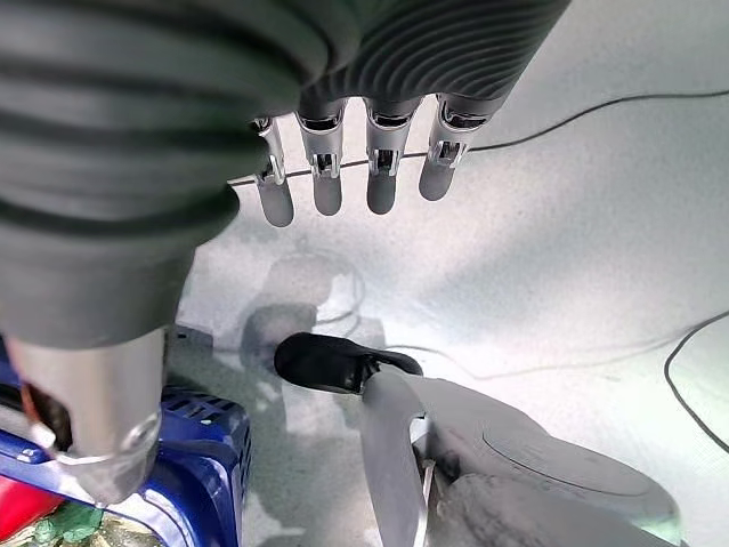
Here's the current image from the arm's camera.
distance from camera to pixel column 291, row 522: 44 centimetres
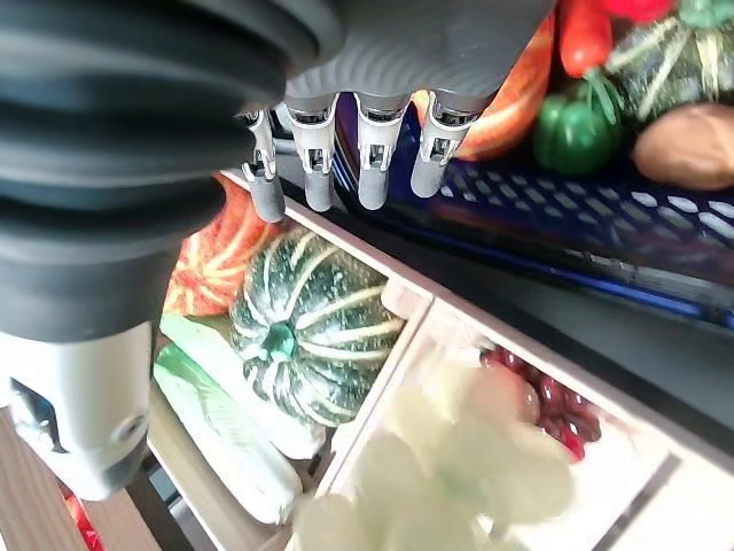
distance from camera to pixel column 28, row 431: 6 centimetres
